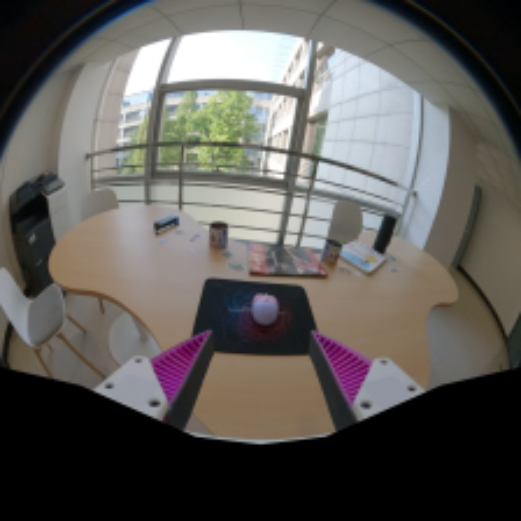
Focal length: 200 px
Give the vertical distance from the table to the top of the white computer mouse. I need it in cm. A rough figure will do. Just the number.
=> 5
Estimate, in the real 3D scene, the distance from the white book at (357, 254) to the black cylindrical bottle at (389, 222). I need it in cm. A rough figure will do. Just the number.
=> 28
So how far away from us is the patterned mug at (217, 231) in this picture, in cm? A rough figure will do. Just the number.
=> 71
